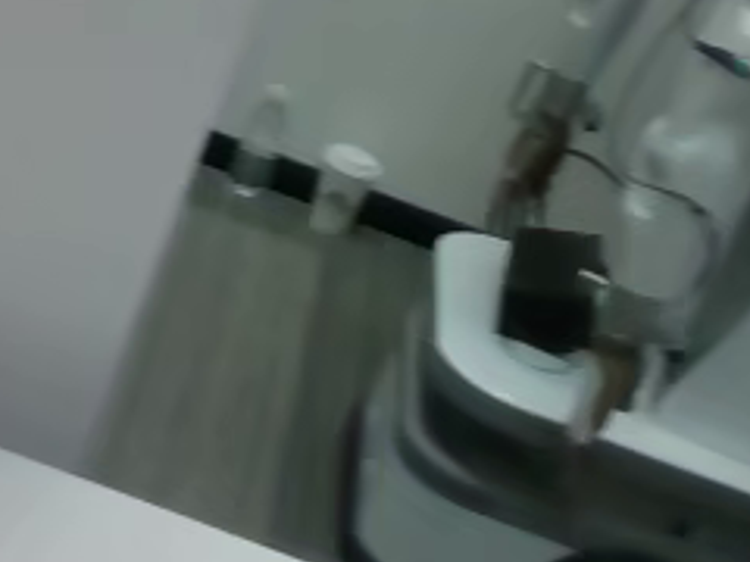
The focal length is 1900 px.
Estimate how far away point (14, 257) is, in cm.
73.2
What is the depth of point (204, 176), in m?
2.91
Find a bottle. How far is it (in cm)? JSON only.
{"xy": [260, 145], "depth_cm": 287.6}
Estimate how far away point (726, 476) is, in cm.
200.0
